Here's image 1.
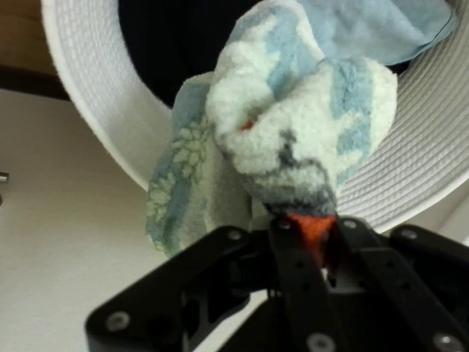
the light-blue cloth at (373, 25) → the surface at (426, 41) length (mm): 74
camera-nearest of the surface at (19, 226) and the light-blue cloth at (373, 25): light-blue cloth at (373, 25)
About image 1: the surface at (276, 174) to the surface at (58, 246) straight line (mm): 625
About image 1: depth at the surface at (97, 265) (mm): 642
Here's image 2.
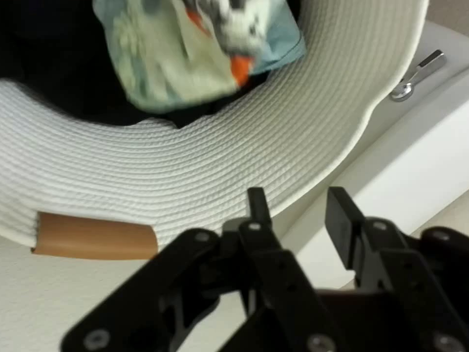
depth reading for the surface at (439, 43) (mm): 466
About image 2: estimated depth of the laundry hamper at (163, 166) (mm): 445
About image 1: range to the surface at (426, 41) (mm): 373
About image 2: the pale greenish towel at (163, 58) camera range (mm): 346
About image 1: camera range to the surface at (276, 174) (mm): 131
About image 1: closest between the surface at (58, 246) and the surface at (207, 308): surface at (207, 308)
